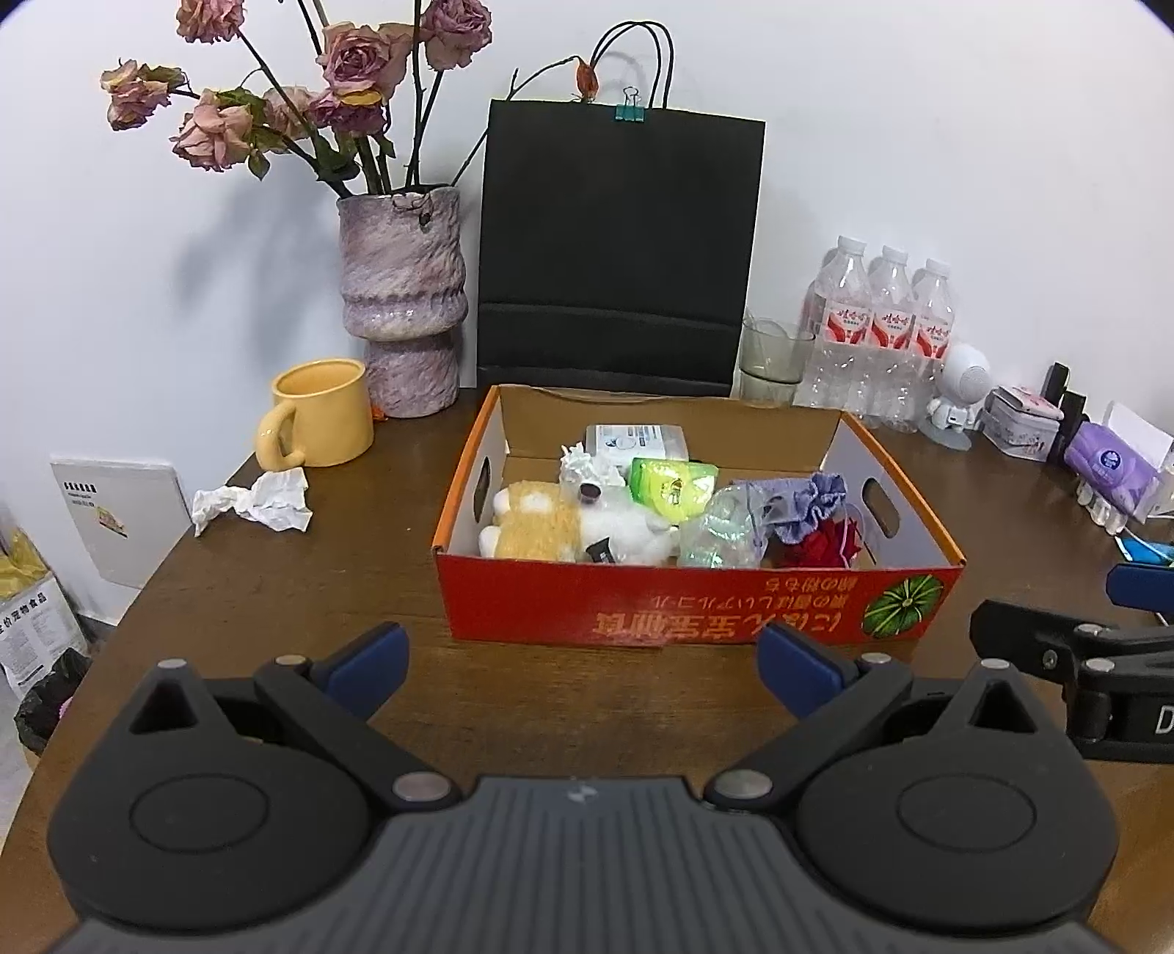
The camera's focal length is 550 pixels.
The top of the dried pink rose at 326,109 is 33 cm above the table.
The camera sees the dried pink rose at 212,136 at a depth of 28 cm.
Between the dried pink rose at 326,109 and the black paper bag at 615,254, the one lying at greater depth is the black paper bag.
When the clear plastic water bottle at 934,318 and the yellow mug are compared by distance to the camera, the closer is the yellow mug.
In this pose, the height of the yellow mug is 8 cm.
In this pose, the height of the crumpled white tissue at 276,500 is 3 cm.
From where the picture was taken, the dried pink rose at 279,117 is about 37 cm away.
